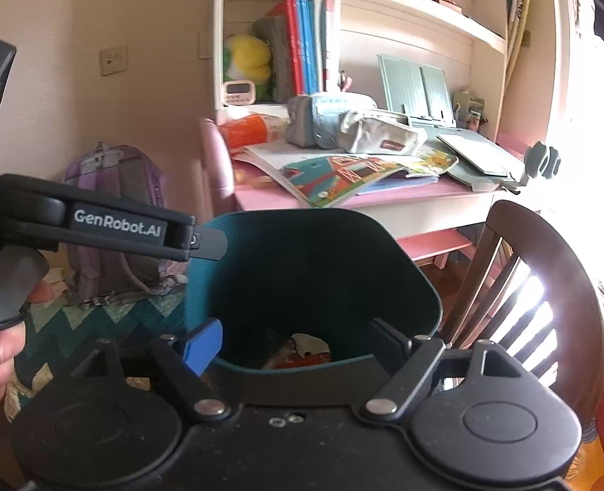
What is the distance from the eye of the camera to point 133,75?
0.622 m

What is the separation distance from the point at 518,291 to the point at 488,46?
1093 mm

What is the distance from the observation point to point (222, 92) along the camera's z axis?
593 mm

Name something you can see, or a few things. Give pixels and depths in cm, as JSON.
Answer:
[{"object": "purple backpack", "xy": [134, 172], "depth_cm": 67.9}, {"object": "zigzag quilt", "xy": [106, 320], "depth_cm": 61.7}, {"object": "yellow plush toy", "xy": [249, 61], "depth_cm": 59.4}, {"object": "shadowed bin", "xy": [399, 262], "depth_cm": 31.2}, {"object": "wooden chair", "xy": [537, 286], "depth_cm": 31.8}]

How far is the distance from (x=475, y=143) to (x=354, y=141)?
0.419m

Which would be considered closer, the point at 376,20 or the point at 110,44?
the point at 110,44

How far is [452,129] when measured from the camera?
817 millimetres

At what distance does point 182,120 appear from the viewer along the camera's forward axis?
75.1 cm

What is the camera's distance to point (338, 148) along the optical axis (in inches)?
20.46

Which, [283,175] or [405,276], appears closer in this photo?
[405,276]

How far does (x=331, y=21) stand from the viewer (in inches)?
21.45

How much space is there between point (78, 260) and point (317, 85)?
78.5 centimetres

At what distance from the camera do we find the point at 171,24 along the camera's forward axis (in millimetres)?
583

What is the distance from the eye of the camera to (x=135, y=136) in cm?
71.5

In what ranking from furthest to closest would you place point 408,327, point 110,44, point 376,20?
point 376,20, point 110,44, point 408,327

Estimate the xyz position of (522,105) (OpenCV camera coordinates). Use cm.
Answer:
(90.3, -58.0, 82.9)

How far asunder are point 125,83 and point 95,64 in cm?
12.7

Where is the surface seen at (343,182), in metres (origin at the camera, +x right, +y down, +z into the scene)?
(0.059, -0.090, 0.404)
